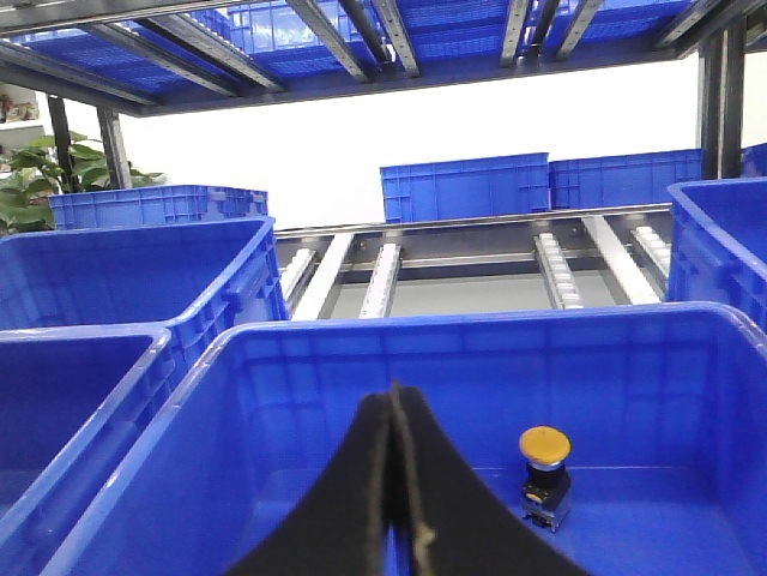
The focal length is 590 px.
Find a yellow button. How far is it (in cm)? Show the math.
Location: (544, 444)
Endpoints: (520, 445), (571, 445)
Span in pixels = 571 - 520 = 51 px
True span ~ 3.8 cm
Distance from the camera = focal length * true span / span in pixels = 590 * 3.8 / 51 = 44.0 cm
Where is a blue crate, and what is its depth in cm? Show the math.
Location: (505, 185)
Endpoints: (384, 195), (547, 181)
Span in pixels = sqrt((547 - 384)**2 + (195 - 181)**2) = 164 px
True span ~ 43.2 cm
Distance from the camera = focal length * true span / span in pixels = 590 * 43.2 / 164 = 155.4 cm
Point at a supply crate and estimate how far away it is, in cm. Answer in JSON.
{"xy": [638, 179], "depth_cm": 185.5}
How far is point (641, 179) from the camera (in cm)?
185.4
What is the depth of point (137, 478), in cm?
37.1
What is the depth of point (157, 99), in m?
2.237
